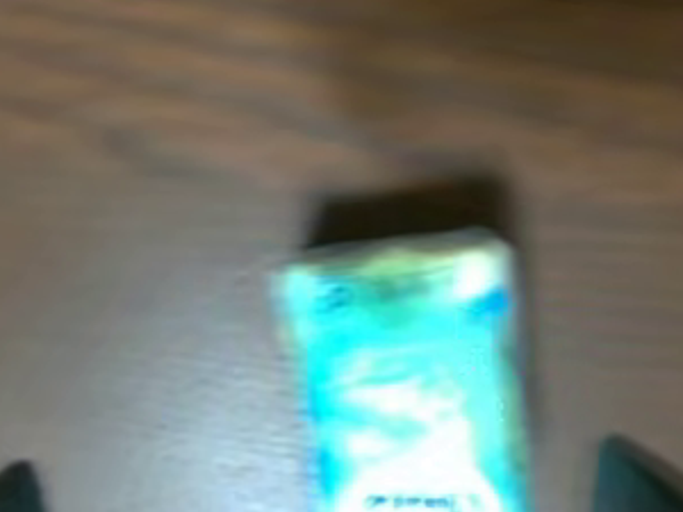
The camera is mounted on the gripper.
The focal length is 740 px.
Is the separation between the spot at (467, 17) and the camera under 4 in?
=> no
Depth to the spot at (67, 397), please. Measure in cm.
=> 21.2 cm
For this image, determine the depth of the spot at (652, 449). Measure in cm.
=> 20.0 cm
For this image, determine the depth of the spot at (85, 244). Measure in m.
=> 0.202 m
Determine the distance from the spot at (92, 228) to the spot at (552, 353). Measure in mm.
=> 129 mm
